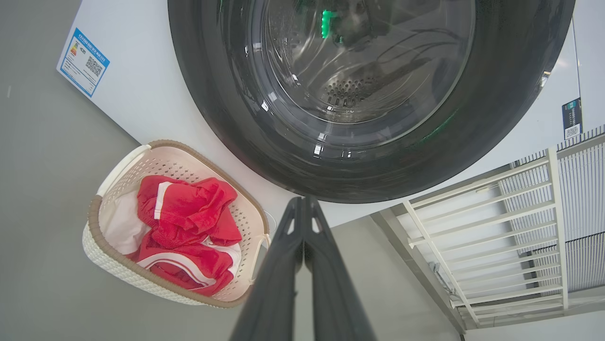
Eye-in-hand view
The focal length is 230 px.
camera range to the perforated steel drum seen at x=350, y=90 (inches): 15.2
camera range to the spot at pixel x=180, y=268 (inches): 15.5
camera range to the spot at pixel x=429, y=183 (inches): 14.5
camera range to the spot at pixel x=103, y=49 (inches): 14.9
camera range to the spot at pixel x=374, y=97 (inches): 14.8
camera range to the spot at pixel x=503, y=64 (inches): 10.7
